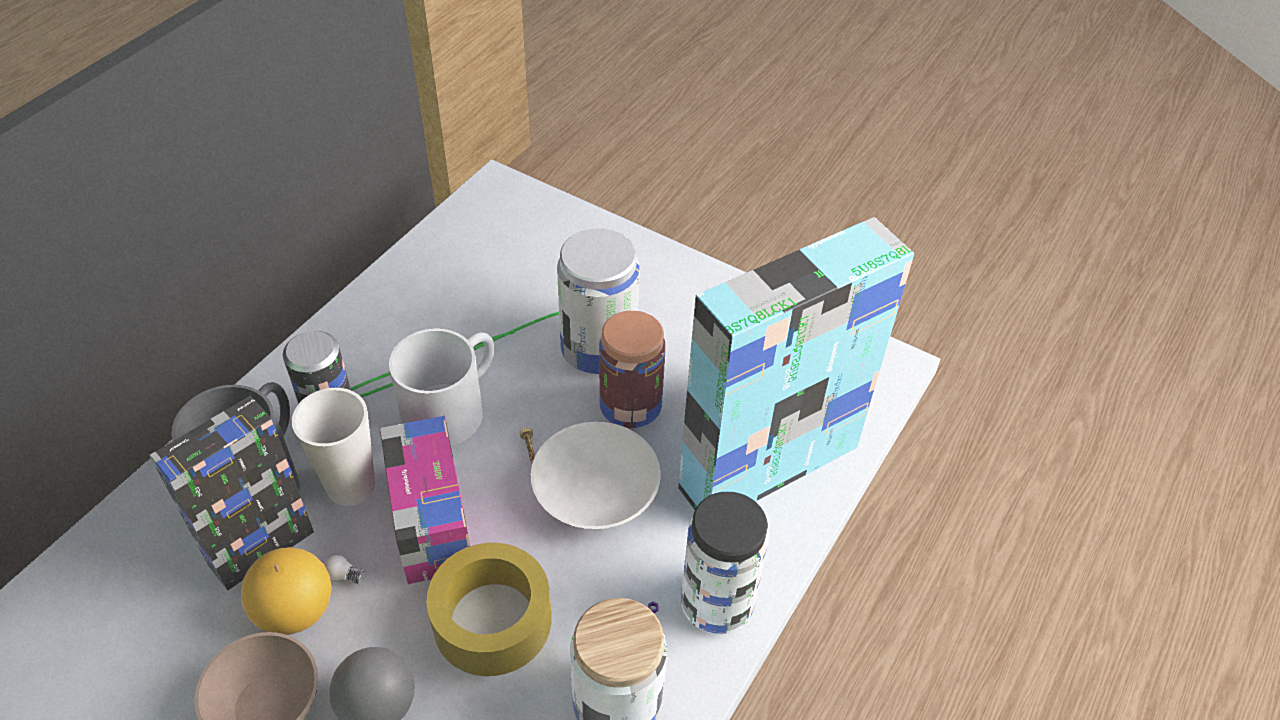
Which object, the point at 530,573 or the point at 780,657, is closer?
the point at 530,573

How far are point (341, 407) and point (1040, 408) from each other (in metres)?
1.544

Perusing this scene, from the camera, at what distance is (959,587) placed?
6.268 ft

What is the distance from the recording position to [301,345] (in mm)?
1063

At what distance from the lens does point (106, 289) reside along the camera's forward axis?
115.7 centimetres

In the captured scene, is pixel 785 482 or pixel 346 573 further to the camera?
pixel 785 482

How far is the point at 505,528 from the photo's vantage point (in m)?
1.091

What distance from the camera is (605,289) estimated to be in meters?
1.123

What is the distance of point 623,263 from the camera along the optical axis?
1127 millimetres

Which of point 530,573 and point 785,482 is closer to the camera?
point 530,573

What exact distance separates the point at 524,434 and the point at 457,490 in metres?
0.146

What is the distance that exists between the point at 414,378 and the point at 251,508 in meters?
0.241

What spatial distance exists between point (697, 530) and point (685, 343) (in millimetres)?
366

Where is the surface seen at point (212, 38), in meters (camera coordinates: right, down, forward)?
(-0.440, -0.331, 1.137)

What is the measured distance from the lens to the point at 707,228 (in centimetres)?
249.0

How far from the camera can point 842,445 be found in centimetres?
114.0

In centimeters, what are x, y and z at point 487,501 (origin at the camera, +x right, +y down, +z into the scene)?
(-15.3, 14.2, 111.1)
